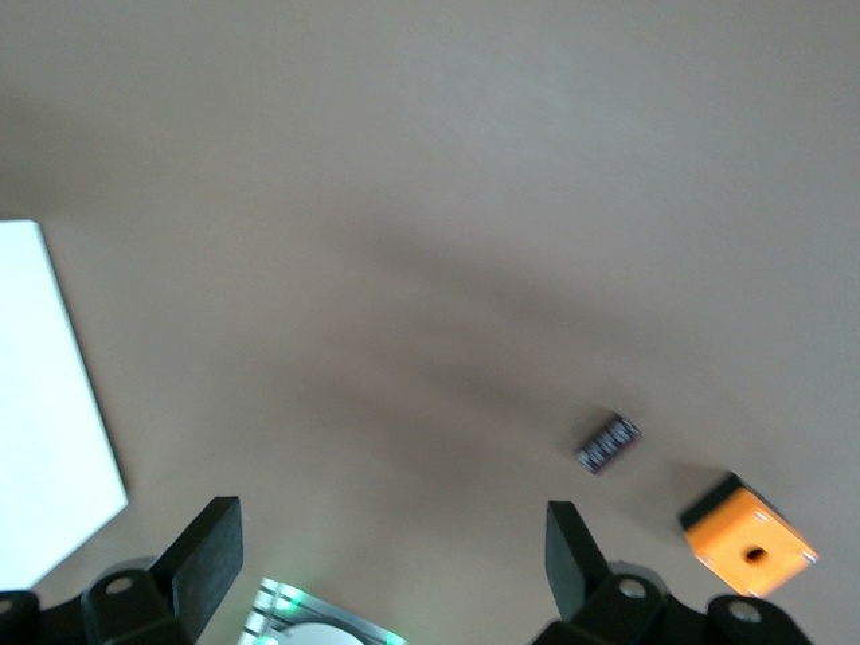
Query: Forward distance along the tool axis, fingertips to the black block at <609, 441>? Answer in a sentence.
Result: Projected onto the approach axis, the distance from the fingertips to the black block at <609, 441> comes to 33.8cm.
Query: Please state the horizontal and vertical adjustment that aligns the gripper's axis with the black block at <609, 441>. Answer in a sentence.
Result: The alignment correction needed for the black block at <609, 441> in the end effector's frame is 18.8cm to the right and 9.6cm down.
